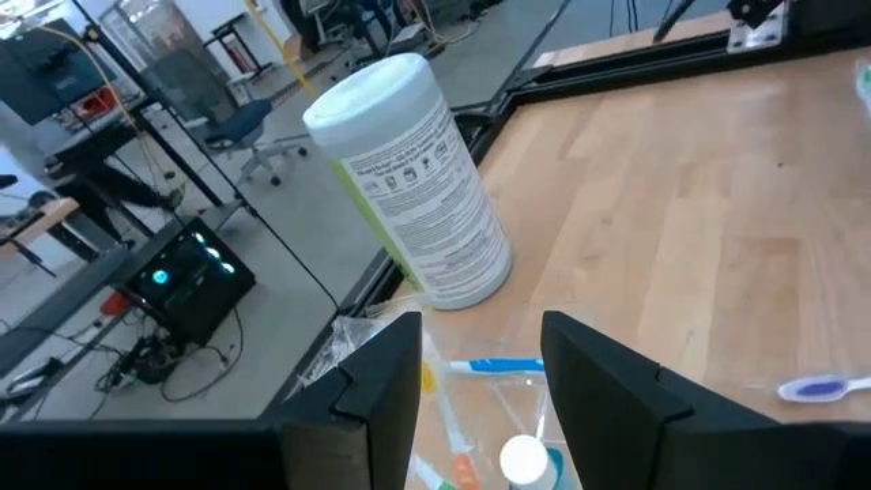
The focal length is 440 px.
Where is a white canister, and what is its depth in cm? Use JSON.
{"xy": [379, 121], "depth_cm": 30.4}
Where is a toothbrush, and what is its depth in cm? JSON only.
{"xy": [824, 388], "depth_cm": 24.6}
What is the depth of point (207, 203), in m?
3.291
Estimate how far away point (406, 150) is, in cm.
31.9
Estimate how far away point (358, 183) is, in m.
0.338
